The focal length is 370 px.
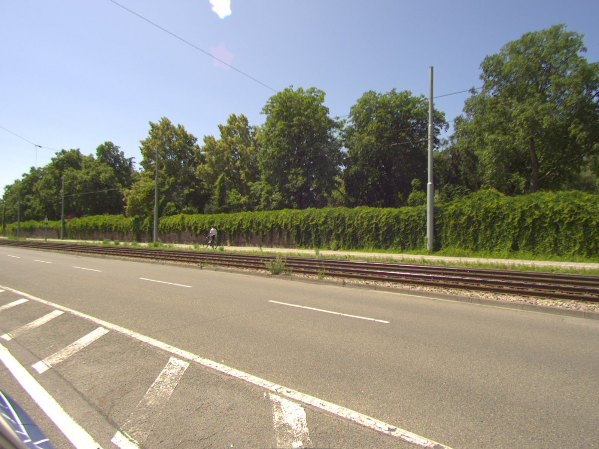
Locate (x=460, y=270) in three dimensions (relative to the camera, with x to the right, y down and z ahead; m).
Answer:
(6.21, 1.72, 14.24)

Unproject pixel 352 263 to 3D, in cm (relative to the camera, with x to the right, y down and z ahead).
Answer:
(252, 178, 1754)

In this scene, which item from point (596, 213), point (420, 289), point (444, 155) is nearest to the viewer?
point (420, 289)

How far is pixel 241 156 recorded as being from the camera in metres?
43.7

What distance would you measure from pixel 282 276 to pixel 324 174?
20539mm

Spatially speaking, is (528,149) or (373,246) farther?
(528,149)

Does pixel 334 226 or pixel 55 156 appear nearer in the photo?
pixel 334 226

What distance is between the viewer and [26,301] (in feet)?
26.3

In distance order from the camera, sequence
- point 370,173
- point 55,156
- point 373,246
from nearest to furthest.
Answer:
1. point 373,246
2. point 370,173
3. point 55,156

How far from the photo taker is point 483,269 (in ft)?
47.3

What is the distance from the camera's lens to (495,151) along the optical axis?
2226cm

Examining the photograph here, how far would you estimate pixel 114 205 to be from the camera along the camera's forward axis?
72603 millimetres

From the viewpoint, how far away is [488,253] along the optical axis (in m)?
19.0

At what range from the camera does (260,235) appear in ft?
101

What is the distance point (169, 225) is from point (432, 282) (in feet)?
111

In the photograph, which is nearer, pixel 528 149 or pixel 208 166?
pixel 528 149

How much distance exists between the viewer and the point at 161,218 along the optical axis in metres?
42.9

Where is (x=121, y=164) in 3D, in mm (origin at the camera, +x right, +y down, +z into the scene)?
(-35474, -11711, 75089)

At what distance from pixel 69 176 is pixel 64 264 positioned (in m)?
52.9

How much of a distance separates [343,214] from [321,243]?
2807 millimetres

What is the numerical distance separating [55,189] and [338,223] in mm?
67659

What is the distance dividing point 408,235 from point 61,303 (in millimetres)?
18377

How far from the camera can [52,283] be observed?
11007 mm
